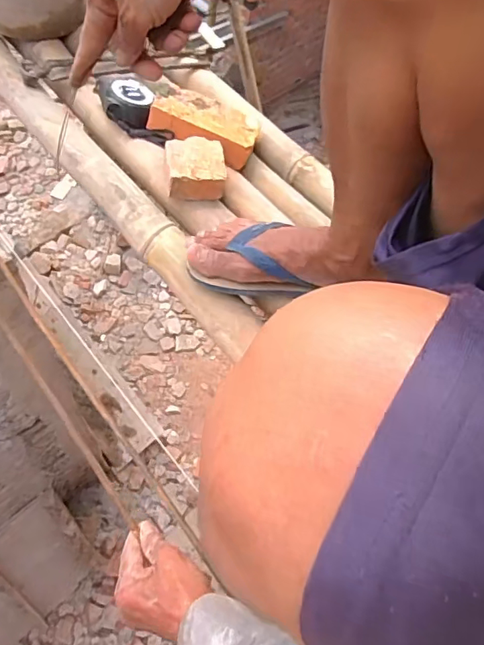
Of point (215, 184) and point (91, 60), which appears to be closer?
point (91, 60)

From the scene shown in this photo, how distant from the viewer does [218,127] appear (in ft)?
2.270

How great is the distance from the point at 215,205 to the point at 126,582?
461mm

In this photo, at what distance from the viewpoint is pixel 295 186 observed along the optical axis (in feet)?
2.454

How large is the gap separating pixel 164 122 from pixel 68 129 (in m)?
0.151

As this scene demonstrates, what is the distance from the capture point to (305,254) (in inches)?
22.34

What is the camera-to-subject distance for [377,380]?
13.1 centimetres

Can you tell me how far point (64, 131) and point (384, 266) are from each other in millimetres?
558

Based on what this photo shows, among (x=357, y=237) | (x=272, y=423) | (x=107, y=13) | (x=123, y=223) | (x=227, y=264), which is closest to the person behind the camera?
(x=272, y=423)

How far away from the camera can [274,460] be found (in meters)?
0.141

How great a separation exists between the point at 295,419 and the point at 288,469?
13mm

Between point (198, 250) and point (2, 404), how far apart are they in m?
0.843

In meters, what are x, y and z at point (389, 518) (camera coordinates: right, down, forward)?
(0.034, 0.045, 0.126)

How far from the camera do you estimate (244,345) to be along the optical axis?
0.607 metres

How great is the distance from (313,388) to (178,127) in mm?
642

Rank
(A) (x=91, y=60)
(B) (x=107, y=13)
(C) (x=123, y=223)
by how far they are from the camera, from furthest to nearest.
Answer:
(C) (x=123, y=223)
(A) (x=91, y=60)
(B) (x=107, y=13)

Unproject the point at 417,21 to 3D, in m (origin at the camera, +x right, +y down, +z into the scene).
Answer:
(0.078, -0.136, 0.213)

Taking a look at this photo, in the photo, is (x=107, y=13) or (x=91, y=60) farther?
(x=91, y=60)

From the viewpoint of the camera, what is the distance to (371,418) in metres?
0.131

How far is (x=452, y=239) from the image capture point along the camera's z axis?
0.317m

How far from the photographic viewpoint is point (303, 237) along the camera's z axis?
1.907 feet

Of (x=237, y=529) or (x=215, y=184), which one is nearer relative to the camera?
(x=237, y=529)

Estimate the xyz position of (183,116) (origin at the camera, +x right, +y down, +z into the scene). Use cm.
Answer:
(-8.7, -30.6, 68.4)
